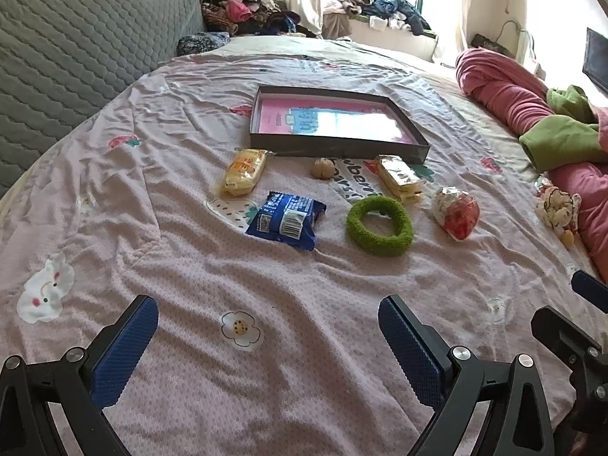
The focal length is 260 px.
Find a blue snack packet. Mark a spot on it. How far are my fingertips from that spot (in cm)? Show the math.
Where the fingertips would meet: pixel (270, 289), depth ≈ 13.1 cm
Blue snack packet: pixel (287, 218), depth ≈ 26.6 cm
Forward = object depth - fingertip depth = 26.6 - 13.1 = 13.5 cm
Right of the fingertips ≈ 1.7 cm
Down from the fingertips ≈ -3.7 cm
Total distance = √(forward² + right² + down²) = √(13.5² + 1.7² + (-3.7)²) = 14.1 cm
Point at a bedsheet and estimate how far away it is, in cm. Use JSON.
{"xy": [304, 393], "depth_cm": 16.0}
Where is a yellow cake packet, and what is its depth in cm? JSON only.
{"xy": [244, 172], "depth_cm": 31.6}
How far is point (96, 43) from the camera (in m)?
0.54
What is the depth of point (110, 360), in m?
0.06
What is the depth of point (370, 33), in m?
2.17
